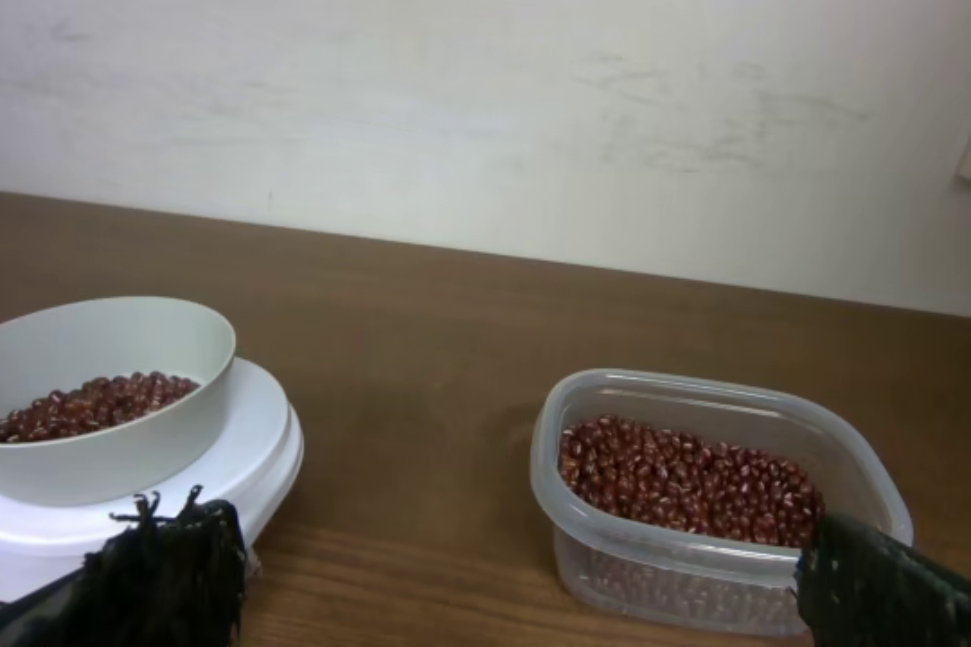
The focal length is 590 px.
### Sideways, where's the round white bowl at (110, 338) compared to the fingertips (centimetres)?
Around 22.7 centimetres to the left.

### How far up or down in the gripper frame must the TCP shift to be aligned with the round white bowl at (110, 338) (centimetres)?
Go 6.6 centimetres down.

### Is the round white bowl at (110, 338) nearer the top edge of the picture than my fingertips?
Yes.

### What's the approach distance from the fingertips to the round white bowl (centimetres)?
Approx. 20.5 centimetres.

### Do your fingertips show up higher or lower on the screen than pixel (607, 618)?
The fingertips are higher in the camera image.

